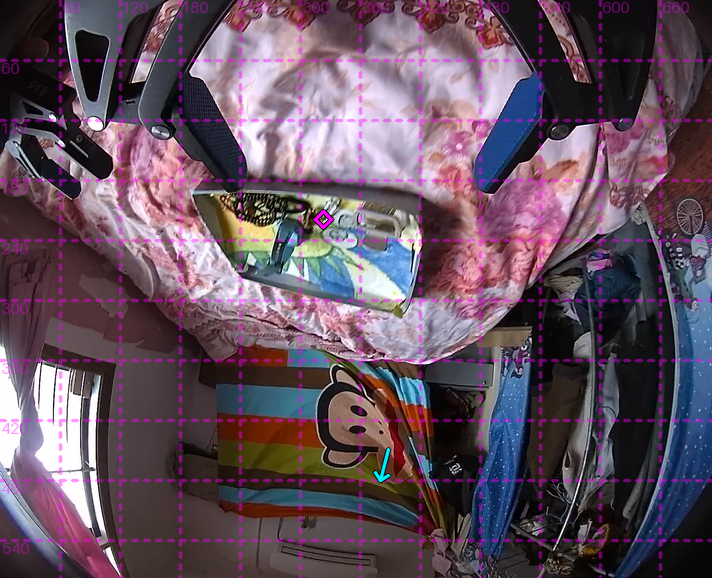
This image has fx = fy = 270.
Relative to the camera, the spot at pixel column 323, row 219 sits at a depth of 0.388 metres.
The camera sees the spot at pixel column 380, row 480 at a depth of 1.264 metres.
